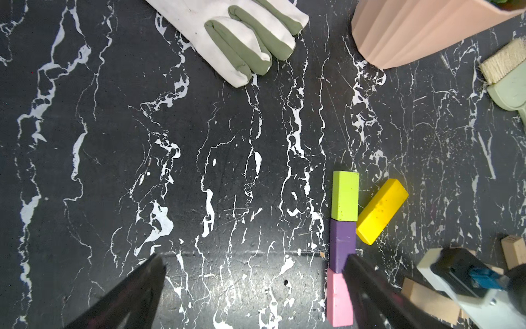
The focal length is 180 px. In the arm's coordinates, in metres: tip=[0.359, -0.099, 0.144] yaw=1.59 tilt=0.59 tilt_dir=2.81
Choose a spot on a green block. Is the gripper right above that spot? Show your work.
Green block: pixel (346, 179)
Going straight down, the gripper lands at: (233, 215)
Error right in the picture ≈ 0.146 m
Error up in the picture ≈ 0.039 m
Picture right, in the arm's axes = (cos(yaw), sin(yaw)) = (cos(1.59), sin(1.59)) = (-0.019, 1.000)
Picture up, in the arm's axes = (-sin(yaw), cos(yaw)) = (-1.000, -0.019)
Move = error right × picture right + error up × picture up = 0.146 × (-0.019, 1.000) + 0.039 × (-1.000, -0.019) = (-0.042, 0.145) m
Target = tip + move = (0.359, -0.099) + (-0.042, 0.145) = (0.317, 0.046) m
Length of the move = √((-0.042)² + 0.145²) = 0.151 m
Lined up (within 0.02 m)? 0.151 ≥ 0.02, so no
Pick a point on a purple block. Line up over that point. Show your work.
Purple block: pixel (342, 237)
Going straight down, the gripper lands at: (233, 215)
Error right in the picture ≈ 0.138 m
Error up in the picture ≈ -0.030 m
Picture right, in the arm's axes = (cos(yaw), sin(yaw)) = (cos(1.59), sin(1.59)) = (-0.019, 1.000)
Picture up, in the arm's axes = (-sin(yaw), cos(yaw)) = (-1.000, -0.019)
Move = error right × picture right + error up × picture up = 0.138 × (-0.019, 1.000) + (-0.030) × (-1.000, -0.019) = (0.027, 0.139) m
Target = tip + move = (0.359, -0.099) + (0.027, 0.139) = (0.386, 0.040) m
Length of the move = √(0.027² + 0.139²) = 0.142 m
Lined up before the move (within 0.02 m)? 0.142 ≥ 0.02, so no
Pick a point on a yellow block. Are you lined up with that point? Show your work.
Yellow block: pixel (375, 216)
Going straight down, the gripper lands at: (233, 215)
Error right in the picture ≈ 0.189 m
Error up in the picture ≈ -0.008 m
Picture right, in the arm's axes = (cos(yaw), sin(yaw)) = (cos(1.59), sin(1.59)) = (-0.019, 1.000)
Picture up, in the arm's axes = (-sin(yaw), cos(yaw)) = (-1.000, -0.019)
Move = error right × picture right + error up × picture up = 0.189 × (-0.019, 1.000) + (-0.008) × (-1.000, -0.019) = (0.004, 0.189) m
Target = tip + move = (0.359, -0.099) + (0.004, 0.189) = (0.363, 0.090) m
Length of the move = √(0.004² + 0.189²) = 0.189 m
Lined up (within 0.02 m)? 0.189 ≥ 0.02, so no
